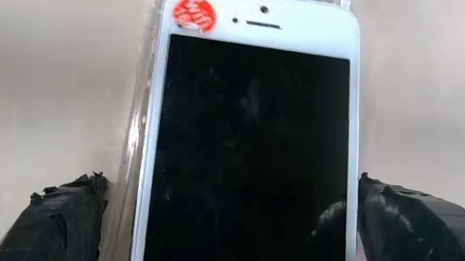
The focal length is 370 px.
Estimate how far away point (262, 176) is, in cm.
9.3
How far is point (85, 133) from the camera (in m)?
0.106
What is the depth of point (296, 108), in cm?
9.7
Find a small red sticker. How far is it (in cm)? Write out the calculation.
Pixel: (194, 12)
Endpoints: (175, 8), (216, 19)
Size in the image = √((216 - 175)² + (19 - 8)²) = 42 px
Real size ≈ 1.1 cm
Depth = focal length × real size / size in the image = 370 × 1.1 / 42 = 9.7 cm
